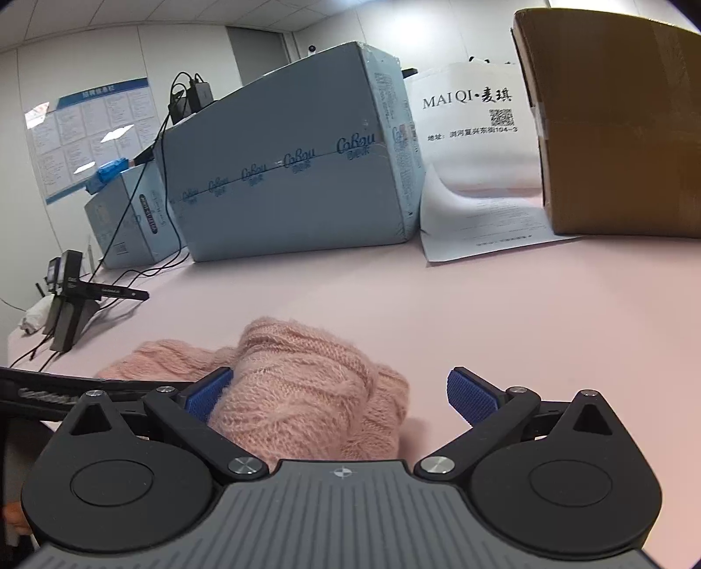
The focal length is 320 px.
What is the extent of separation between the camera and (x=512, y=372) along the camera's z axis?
0.18m

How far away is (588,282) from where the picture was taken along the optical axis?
235 mm

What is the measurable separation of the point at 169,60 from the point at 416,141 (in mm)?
2951

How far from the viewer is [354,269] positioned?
386mm

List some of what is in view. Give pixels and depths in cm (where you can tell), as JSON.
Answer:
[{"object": "bunched-up pink sweater", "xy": [306, 394]}, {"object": "white bag", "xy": [473, 131], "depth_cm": 49.1}, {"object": "pink tabletop", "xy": [526, 306], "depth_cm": 23.6}, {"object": "brown cardboard box", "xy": [622, 131]}]

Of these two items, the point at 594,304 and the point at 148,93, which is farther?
the point at 148,93

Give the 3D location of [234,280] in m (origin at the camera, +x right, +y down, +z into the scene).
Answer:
(-0.158, -0.018, 0.470)

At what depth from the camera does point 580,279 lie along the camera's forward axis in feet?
0.79

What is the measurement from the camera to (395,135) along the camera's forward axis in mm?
366

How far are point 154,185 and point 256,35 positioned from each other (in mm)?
3408

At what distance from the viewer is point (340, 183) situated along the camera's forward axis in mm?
404

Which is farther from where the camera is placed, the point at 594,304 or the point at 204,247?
the point at 204,247

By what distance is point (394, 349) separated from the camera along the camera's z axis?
9.54 inches

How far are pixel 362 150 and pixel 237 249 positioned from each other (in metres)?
0.29

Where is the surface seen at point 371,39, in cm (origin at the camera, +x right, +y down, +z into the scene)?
(35.8, -292.0, 292.6)

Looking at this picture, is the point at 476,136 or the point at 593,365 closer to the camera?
the point at 593,365

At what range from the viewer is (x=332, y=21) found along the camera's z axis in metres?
2.95

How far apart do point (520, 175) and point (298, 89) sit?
0.37m
